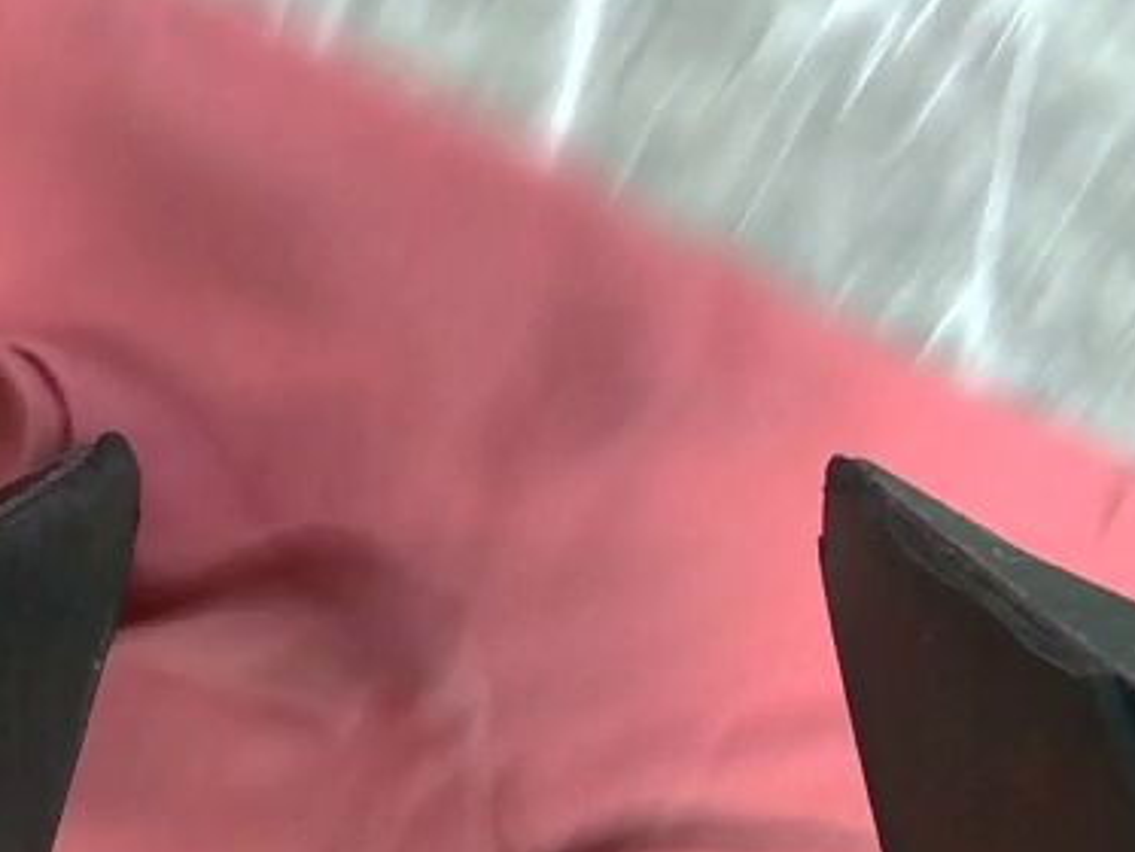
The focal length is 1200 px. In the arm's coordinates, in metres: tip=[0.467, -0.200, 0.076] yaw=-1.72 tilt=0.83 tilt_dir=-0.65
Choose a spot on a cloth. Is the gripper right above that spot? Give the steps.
Cloth: pixel (470, 768)
Spot straight below the gripper: (326, 386)
Offset right in the picture ≈ 0.028 m
Offset up in the picture ≈ -0.079 m
Picture right, in the arm's axes = (cos(yaw), sin(yaw)) = (cos(-1.72), sin(-1.72)) = (-0.149, -0.989)
Picture up, in the arm's axes = (-sin(yaw), cos(yaw)) = (0.989, -0.149)
Move = offset right * picture right + offset up * picture up = 0.028 * (-0.149, -0.989) + (-0.079) * (0.989, -0.149) = (-0.082, -0.016) m
New position = tip + move = (0.467, -0.200) + (-0.082, -0.016) = (0.385, -0.216) m
Distance to move = sqrt((-0.082)^2 + (-0.016)^2) = 0.084 m
Lined up (within 0.02 m)? 0.084 >= 0.02, so no
